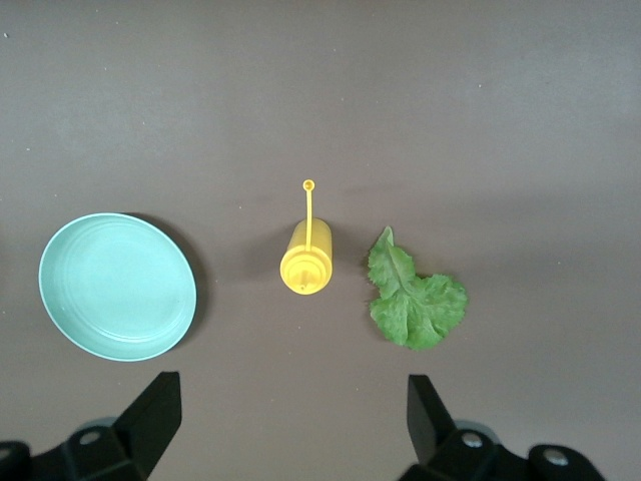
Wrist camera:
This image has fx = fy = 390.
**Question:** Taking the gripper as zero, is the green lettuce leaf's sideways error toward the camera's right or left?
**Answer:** right

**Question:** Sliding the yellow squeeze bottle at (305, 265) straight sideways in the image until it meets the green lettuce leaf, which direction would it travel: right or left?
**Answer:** right

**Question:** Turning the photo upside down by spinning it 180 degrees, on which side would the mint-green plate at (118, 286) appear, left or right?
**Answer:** right

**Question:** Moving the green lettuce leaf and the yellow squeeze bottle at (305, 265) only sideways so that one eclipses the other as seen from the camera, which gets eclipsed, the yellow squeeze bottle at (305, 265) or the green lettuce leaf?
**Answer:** the green lettuce leaf

